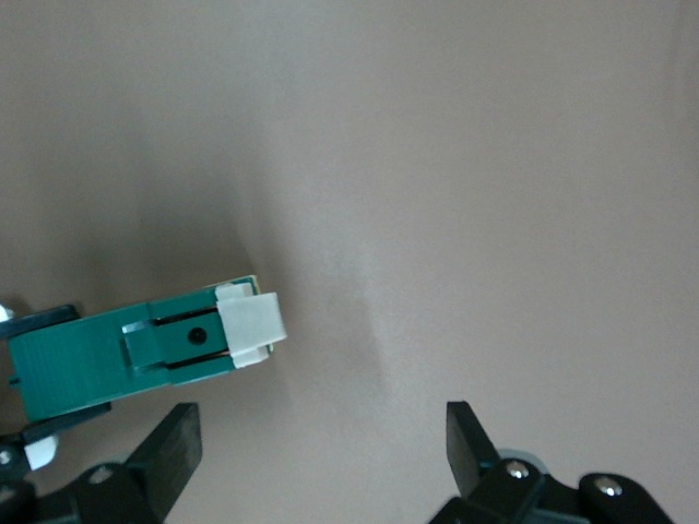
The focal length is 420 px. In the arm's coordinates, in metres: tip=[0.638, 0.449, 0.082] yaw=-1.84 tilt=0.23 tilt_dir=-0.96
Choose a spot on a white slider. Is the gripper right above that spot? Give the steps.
White slider: at (252, 324)
Where the gripper would land: (310, 372)
Error right in the picture ~ -0.029 m
Error up in the picture ~ 0.034 m
Picture right, in the arm's axes = (cos(yaw), sin(yaw)) = (cos(-1.84), sin(-1.84)) = (-0.266, -0.964)
Picture up, in the arm's axes = (-sin(yaw), cos(yaw)) = (0.964, -0.266)
Move = error right * picture right + error up * picture up = -0.029 * (-0.266, -0.964) + 0.034 * (0.964, -0.266) = (0.040, 0.019) m
New position = tip + move = (0.638, 0.449) + (0.040, 0.019) = (0.678, 0.468) m
Distance to move = sqrt(0.040**2 + 0.019**2) = 0.044 m
Lined up (within 0.02 m)? 0.044 >= 0.02, so no
